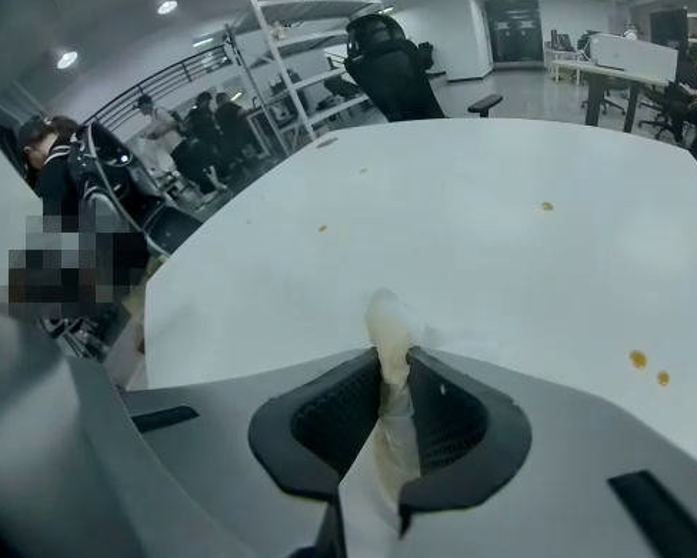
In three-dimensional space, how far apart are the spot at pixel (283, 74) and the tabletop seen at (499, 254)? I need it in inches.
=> about 89.2 inches
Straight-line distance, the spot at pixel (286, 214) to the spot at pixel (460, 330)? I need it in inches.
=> about 10.5 inches
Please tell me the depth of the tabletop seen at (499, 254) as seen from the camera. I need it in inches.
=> about 5.0 inches
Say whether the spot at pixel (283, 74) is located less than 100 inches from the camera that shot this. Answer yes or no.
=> yes
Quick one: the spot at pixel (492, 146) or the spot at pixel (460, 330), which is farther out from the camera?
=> the spot at pixel (492, 146)
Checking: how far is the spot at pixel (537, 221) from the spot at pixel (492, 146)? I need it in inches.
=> about 6.2 inches
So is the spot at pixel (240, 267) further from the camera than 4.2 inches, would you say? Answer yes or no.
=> yes
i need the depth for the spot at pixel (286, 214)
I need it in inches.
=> about 11.7 inches
